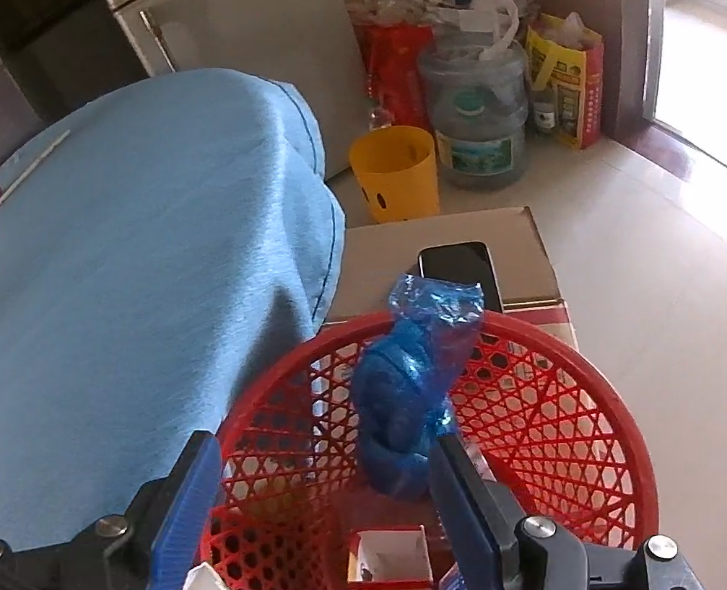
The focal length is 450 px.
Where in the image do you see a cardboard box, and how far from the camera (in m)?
(462,231), 0.469 m

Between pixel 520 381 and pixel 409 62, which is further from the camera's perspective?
pixel 409 62

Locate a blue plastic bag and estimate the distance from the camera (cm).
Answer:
[403, 399], 23.6 cm

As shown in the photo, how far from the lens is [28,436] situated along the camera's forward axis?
0.206 metres

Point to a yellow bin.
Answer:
[396,172]

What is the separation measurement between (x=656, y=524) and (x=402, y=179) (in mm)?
833

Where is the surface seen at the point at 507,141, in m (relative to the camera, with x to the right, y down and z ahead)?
(0.360, -0.380, 1.018)

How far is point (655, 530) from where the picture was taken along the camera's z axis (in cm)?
15.5

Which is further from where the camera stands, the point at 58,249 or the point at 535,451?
the point at 58,249

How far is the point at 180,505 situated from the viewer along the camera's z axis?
0.082m

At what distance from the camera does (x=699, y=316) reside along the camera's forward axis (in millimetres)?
771

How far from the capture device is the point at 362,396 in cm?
24.8

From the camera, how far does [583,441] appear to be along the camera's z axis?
224 millimetres

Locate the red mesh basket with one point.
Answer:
[588, 428]

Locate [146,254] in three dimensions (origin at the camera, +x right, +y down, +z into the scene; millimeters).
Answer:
(-149, -29, 280)

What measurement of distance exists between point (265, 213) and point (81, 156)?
1.177 feet

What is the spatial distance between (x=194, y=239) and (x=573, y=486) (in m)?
0.292

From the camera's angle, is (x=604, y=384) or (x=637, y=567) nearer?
(x=637, y=567)

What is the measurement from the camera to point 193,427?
19.8 cm

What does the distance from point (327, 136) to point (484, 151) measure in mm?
417

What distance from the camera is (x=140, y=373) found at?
8.51 inches
